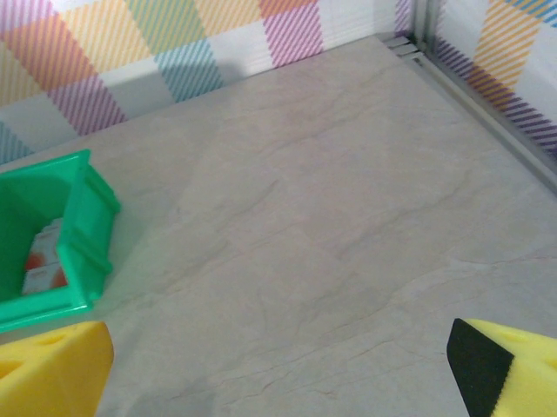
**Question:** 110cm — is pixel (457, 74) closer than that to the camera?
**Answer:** yes

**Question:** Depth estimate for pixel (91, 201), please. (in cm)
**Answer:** 37.8cm

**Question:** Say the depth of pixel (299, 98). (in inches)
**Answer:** 19.8in

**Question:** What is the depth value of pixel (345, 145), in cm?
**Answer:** 42.4cm

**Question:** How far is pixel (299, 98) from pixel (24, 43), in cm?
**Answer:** 38.8cm

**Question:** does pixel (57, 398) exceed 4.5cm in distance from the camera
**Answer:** yes

